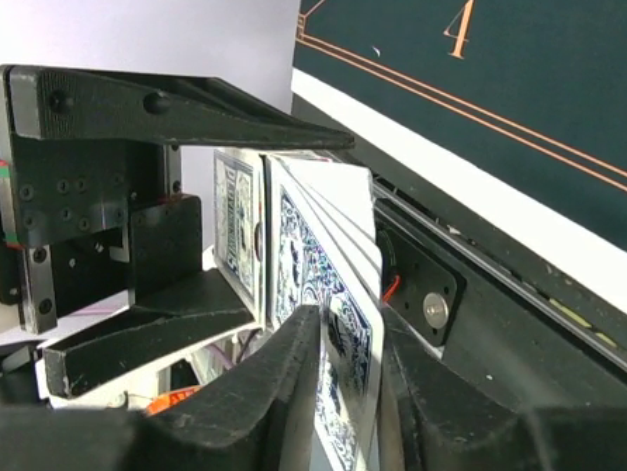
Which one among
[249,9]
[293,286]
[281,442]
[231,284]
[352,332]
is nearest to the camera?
[281,442]

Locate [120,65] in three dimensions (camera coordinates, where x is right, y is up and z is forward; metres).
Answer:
(-0.207, 0.183, 0.615)

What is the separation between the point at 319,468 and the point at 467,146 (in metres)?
0.455

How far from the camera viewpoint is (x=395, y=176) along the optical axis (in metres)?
0.501

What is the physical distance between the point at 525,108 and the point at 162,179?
24.0 cm

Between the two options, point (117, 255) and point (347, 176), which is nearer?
point (347, 176)

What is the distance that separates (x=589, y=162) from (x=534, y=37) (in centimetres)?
9.2

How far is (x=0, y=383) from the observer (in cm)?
48.6

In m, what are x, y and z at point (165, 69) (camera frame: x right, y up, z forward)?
(-0.165, 0.186, 0.637)

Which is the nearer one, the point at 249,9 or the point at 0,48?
the point at 0,48

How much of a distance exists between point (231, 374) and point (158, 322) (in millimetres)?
139

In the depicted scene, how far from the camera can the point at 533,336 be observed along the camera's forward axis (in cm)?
37.1

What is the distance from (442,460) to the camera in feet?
0.141

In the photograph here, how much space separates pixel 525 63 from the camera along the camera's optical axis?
357 mm

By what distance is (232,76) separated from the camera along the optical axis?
674mm

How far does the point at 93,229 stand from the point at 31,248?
0.026 metres

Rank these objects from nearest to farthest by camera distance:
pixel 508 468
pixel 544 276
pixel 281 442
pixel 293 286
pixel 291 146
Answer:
pixel 508 468, pixel 281 442, pixel 293 286, pixel 291 146, pixel 544 276

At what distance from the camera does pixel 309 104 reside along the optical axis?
0.629 meters

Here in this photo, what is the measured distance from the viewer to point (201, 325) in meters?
0.234

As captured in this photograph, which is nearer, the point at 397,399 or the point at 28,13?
the point at 397,399

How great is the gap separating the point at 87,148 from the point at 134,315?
0.068 meters

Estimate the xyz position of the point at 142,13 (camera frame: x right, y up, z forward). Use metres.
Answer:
(-0.179, 0.234, 0.600)

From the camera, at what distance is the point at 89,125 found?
0.628 ft
